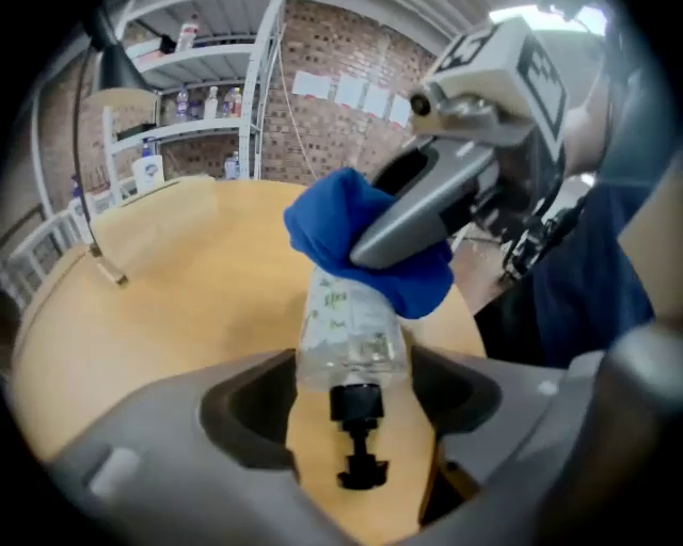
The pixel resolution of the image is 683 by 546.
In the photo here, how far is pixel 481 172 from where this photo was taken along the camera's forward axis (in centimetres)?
5.9

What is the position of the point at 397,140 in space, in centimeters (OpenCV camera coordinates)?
(49.3, -133.2, 134.3)

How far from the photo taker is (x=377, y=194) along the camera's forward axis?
90 millimetres

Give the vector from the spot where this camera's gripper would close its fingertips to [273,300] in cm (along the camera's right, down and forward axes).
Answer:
(-8.9, -2.1, 5.2)

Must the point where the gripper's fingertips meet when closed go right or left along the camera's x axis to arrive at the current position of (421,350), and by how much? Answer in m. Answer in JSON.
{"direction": "right", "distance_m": 0.041}

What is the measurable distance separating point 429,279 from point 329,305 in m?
0.079

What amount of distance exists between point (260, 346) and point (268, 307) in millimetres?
42

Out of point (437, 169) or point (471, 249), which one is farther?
point (471, 249)

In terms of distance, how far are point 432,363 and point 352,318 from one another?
0.057 m

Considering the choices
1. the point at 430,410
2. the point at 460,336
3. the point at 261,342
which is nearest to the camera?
the point at 430,410

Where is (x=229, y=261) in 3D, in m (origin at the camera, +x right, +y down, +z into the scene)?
(-0.161, -0.011, 0.188)

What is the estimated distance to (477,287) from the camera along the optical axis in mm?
1676

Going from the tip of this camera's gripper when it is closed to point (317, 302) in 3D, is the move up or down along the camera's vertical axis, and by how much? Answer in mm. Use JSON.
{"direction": "up", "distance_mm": 29}

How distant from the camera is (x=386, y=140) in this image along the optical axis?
51.93 inches

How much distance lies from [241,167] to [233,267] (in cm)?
87.2

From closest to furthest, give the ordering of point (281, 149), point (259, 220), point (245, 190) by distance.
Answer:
point (259, 220), point (245, 190), point (281, 149)

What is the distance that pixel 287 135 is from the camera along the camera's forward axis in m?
1.056

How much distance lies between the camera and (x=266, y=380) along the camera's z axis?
0.066m

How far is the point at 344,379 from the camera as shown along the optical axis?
3.43 inches

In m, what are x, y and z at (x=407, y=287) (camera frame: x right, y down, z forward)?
(0.043, 0.013, 0.116)

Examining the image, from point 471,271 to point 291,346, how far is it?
2523mm

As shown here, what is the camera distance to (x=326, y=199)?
82 mm

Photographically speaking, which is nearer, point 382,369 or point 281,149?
point 382,369

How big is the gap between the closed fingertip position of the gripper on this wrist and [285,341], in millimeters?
69

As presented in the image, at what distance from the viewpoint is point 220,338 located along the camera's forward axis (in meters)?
0.115

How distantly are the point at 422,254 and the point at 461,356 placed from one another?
0.074 metres

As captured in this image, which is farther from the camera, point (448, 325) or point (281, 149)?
point (281, 149)
